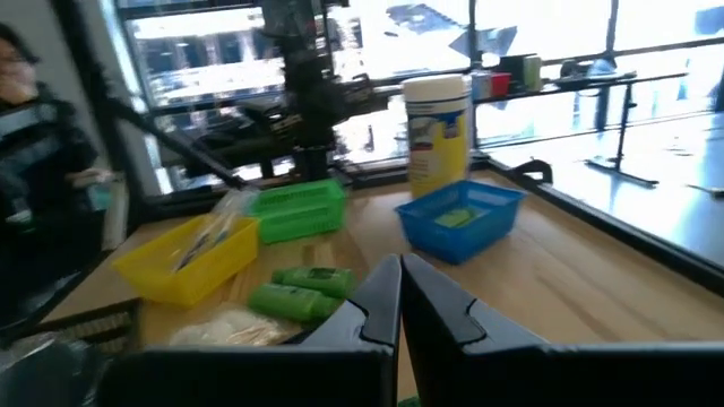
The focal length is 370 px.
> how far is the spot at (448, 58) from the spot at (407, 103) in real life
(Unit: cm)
330.6
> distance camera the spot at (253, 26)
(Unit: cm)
314.1
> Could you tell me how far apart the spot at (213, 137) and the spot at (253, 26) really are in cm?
256.1
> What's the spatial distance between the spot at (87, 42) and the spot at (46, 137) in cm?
34.0
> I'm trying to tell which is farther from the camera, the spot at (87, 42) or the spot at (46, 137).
spot at (46, 137)
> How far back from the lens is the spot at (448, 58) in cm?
355.4
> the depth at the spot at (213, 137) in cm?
102.9
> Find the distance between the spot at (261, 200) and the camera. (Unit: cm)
63.4
